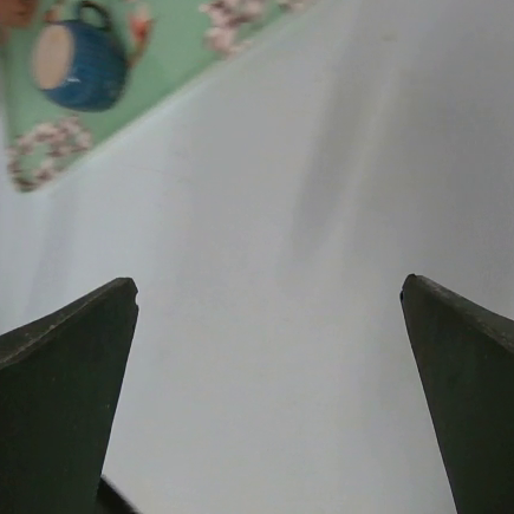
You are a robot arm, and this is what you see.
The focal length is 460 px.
As pictured, are the gripper fingers to the right or the left of the green tray at x=189, y=6? Right.
The blue-patterned cup fixed: must the gripper move left to align with it? Write 1 for yes and 0 for no. 1
Would the gripper's fingertips be past the blue-patterned cup after a 100 millimetres push forward? Write 1 for yes and 0 for no. 0
